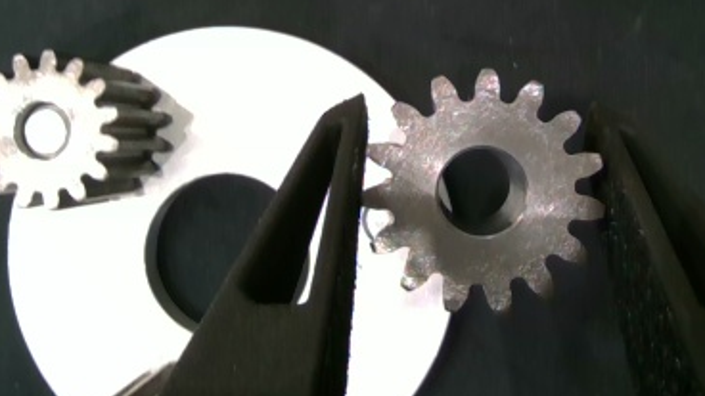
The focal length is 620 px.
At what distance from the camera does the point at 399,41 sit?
0.188 m

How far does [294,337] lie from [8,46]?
18.1 centimetres

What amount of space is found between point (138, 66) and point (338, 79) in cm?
6.1

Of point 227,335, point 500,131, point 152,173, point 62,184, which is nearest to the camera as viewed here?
point 227,335

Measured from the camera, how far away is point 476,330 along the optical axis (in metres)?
0.193

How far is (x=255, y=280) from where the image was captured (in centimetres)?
8.4

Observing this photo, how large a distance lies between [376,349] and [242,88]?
8.8 cm

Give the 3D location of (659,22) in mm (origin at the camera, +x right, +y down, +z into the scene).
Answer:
(93, -53, 175)

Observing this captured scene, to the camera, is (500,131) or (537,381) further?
(537,381)

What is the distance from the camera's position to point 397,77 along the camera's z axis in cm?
18.9

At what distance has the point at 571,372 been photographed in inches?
7.45

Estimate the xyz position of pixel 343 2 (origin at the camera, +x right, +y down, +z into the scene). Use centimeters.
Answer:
(-0.2, -6.1, 18.9)

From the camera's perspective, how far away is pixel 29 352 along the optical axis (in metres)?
0.217

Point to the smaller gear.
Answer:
(479, 194)

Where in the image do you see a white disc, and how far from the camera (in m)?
(271,83), 0.189 m

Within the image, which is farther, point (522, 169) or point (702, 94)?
point (702, 94)

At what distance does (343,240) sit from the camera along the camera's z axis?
0.091 metres

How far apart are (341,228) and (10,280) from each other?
15.6 cm

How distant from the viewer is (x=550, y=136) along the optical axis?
0.105 m
